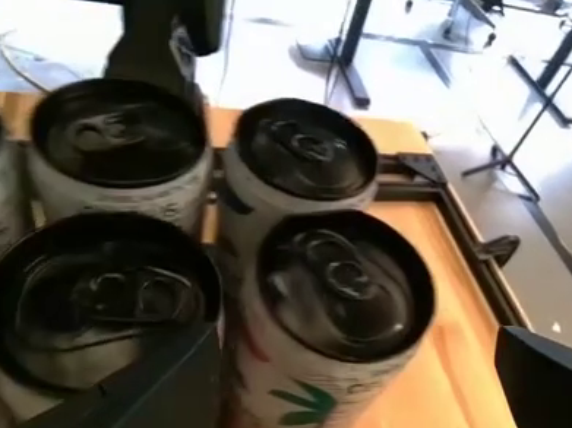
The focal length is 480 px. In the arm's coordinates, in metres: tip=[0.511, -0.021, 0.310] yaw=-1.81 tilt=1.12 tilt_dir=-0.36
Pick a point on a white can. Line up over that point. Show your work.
White can: pixel (338, 327)
Going straight down, the gripper lands at: (345, 386)
Gap right in the image ≈ -0.003 m
Gap up in the image ≈ 0.014 m
Image right, in the arm's axes = (cos(yaw), sin(yaw)) = (cos(-1.81), sin(-1.81)) = (-0.237, -0.972)
Image up, in the arm's axes = (-sin(yaw), cos(yaw)) = (0.972, -0.237)
Move = gap right × image right + gap up × image up = -0.003 × (-0.237, -0.972) + 0.014 × (0.972, -0.237) = (0.014, 0.000) m
New position = tip + move = (0.511, -0.021) + (0.014, 0.000) = (0.525, -0.021) m
Length of the move = √(0.014² + 0.000²) = 0.014 m
Lined up already (within 0.02 m)? 0.014 < 0.02, so yes
